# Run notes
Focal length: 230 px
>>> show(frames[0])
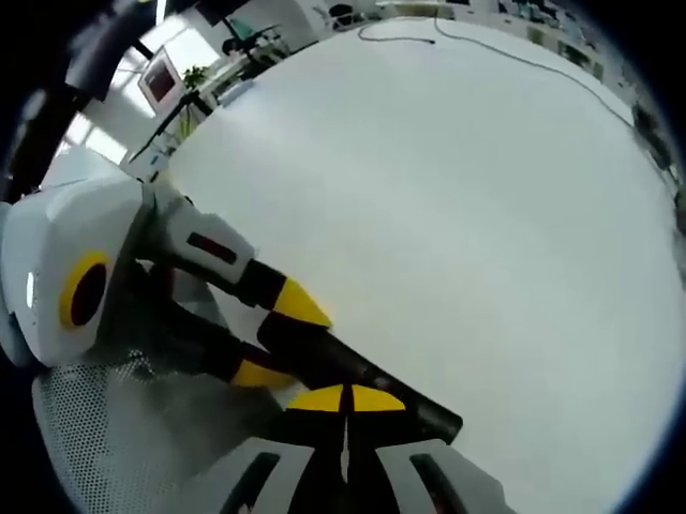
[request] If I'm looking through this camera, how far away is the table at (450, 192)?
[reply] Approx. 15.9 cm
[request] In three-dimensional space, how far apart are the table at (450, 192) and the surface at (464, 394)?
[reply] Approx. 15.0 cm
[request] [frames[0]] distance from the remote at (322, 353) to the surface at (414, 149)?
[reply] Approx. 19.3 cm
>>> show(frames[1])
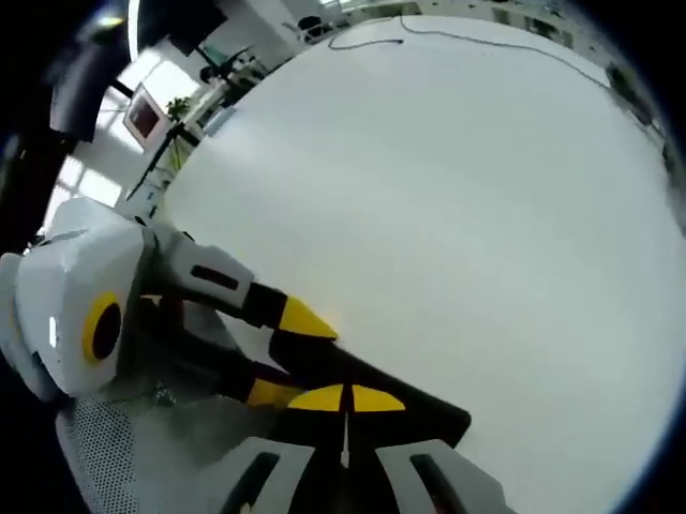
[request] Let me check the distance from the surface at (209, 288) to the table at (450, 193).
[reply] Approx. 18.1 cm
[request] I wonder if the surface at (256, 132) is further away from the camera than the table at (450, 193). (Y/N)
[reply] Y
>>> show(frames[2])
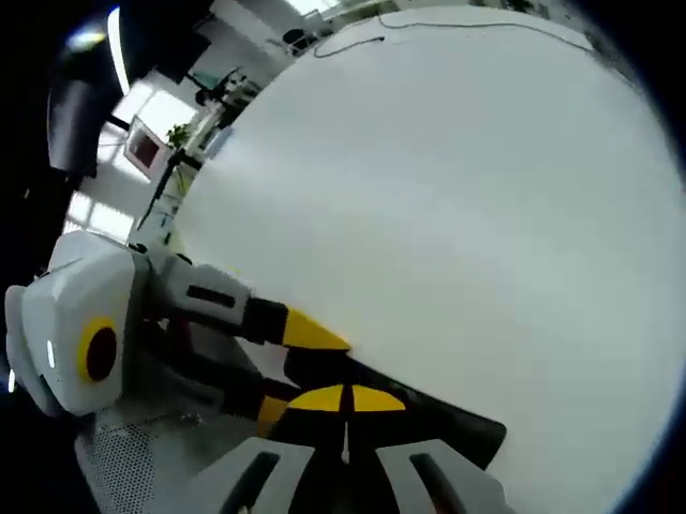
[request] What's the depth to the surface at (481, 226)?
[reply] Approx. 12.7 cm
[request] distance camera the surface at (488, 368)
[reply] Approx. 10.3 cm
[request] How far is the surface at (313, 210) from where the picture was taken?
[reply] Approx. 21.2 cm
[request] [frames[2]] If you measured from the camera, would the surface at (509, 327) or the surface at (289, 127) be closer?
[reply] The surface at (509, 327)
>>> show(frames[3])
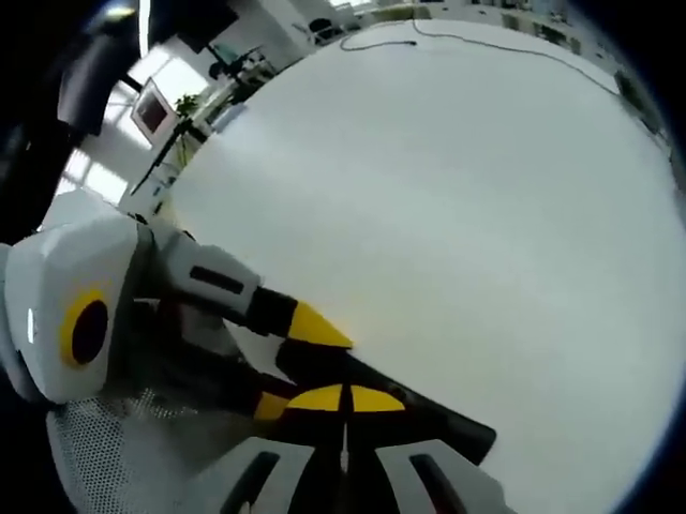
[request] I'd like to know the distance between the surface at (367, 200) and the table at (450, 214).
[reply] Approx. 7.1 cm
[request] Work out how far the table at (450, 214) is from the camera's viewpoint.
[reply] Approx. 15.0 cm
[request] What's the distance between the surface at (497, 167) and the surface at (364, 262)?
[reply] Approx. 14.4 cm
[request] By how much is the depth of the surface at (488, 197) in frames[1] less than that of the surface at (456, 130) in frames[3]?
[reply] 2.6 cm
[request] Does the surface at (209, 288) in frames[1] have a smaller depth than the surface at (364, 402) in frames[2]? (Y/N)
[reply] N
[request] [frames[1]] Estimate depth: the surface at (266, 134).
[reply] Approx. 31.5 cm
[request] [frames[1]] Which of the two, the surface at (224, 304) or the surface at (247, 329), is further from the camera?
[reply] The surface at (247, 329)
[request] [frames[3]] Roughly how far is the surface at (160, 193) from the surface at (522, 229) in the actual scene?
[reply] Approx. 345.9 cm
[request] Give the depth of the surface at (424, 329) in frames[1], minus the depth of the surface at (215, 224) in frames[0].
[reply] 4.0 cm
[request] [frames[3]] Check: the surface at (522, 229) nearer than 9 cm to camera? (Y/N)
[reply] N
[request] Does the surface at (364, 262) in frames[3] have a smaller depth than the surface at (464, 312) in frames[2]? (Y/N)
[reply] N
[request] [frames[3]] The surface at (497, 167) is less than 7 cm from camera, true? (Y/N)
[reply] N
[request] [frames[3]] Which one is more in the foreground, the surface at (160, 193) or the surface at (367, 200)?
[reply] The surface at (367, 200)
